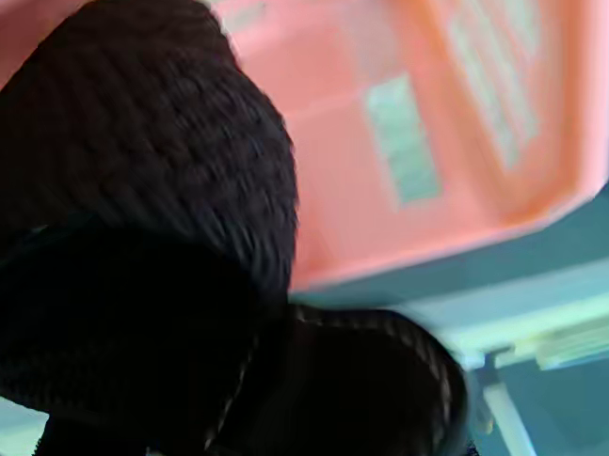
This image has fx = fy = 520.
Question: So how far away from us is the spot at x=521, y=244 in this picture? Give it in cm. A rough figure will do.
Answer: 56 cm

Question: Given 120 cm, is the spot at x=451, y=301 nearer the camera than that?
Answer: Yes

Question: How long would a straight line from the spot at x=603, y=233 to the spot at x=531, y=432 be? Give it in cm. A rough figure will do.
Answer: 21 cm

